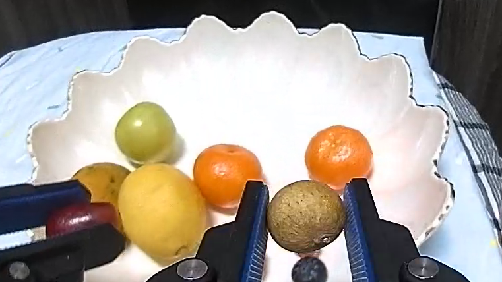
- If the robot grabbed the lemon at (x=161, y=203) when it meant to grab the brown-green round fruit at (x=304, y=215), did it err to the left or right?
- Left
- If the arm must approach the lemon from the side without crossing over the brown-green round fruit at (x=304, y=215) in the image, should it come from the left or right?
- Left
- If the brown-green round fruit at (x=304, y=215) were moved to exactly where the lemon is, would it look bigger in the photo?
- No
- Which would a lidar pulse from the camera bounce back from later: the brown-green round fruit at (x=304, y=215) or the lemon?
- The lemon
